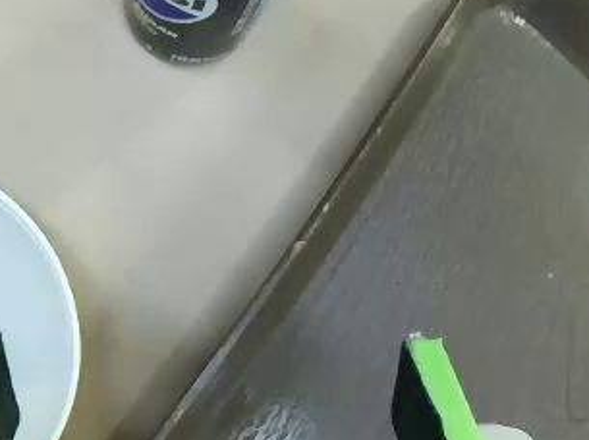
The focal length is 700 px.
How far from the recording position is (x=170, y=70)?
252 mm

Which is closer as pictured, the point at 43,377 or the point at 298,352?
the point at 43,377

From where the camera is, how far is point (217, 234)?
0.829ft

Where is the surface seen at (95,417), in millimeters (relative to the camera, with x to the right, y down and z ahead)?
(-69, 72, 236)

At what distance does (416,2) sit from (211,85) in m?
0.10

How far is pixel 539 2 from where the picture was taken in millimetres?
287

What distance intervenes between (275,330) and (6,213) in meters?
0.10

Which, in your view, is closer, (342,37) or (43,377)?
(43,377)

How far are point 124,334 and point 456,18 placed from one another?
17.1 centimetres

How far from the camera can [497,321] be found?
27.6 centimetres

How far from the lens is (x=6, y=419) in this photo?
0.12m

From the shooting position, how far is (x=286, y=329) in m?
0.25

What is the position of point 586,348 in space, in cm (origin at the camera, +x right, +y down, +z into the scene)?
(12.8, 5.7, 28.7)

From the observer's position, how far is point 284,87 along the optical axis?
0.864 feet

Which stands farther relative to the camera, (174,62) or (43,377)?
(174,62)

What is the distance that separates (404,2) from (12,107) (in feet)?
0.53

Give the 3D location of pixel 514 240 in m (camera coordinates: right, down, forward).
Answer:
(0.091, 0.009, 0.281)

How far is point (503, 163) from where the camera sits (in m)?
0.28

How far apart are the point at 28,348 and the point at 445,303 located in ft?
0.51

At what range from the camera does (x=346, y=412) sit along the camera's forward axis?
0.26 meters

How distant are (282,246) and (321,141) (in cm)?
4.2
